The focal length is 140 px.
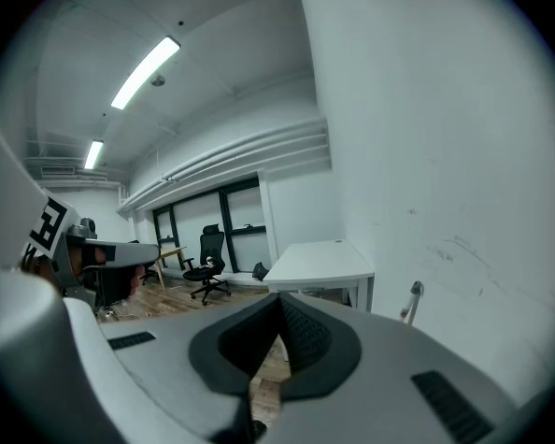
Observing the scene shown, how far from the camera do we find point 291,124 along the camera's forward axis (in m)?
1.359

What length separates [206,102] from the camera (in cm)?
204.6

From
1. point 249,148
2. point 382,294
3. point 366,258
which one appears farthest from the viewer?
point 249,148

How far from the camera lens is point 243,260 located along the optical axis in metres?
2.696

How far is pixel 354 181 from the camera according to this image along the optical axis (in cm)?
81.5

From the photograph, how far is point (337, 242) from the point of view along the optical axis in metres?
1.299

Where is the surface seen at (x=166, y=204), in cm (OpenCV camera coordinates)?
(-291.8, -47.2, 316.0)

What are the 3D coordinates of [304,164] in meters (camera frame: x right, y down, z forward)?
(0.377, -0.809, 1.905)

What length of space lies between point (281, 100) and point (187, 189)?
2384 mm

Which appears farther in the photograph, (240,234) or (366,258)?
(240,234)

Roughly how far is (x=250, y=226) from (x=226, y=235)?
1.807 ft

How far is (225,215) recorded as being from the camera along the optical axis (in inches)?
103.95

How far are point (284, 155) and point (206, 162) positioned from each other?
120.1 centimetres

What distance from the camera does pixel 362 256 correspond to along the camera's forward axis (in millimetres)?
811

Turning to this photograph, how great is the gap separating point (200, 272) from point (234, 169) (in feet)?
5.680

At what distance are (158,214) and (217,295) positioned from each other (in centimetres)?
317.6

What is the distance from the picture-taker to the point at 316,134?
155.6 centimetres

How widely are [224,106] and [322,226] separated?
2664mm

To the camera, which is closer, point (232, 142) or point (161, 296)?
point (232, 142)

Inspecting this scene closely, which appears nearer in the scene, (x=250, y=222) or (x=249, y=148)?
(x=249, y=148)

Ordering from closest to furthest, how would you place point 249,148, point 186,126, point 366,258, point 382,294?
point 382,294, point 366,258, point 249,148, point 186,126

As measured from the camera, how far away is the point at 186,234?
3.097 m

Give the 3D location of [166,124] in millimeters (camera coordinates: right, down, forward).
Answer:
(-2305, -2029, 2150)
